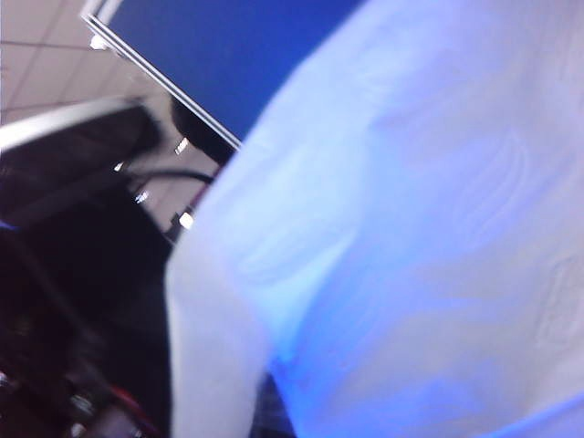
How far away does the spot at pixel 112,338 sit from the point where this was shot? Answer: 13.4 centimeters, roughly.
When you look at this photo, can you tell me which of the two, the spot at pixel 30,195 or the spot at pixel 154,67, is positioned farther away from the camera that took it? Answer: I'd go with the spot at pixel 154,67.
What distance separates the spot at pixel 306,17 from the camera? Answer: Around 38.8 centimeters.
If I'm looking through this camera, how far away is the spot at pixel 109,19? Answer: 40.8 centimeters.
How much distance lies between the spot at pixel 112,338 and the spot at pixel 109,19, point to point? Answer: Estimated: 38.1 centimeters.
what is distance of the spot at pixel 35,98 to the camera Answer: 319.9 centimeters from the camera.
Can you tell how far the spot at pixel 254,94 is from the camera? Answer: Its depth is about 41.7 centimeters.
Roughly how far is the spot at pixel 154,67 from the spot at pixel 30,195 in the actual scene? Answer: Just about 32.9 centimeters.
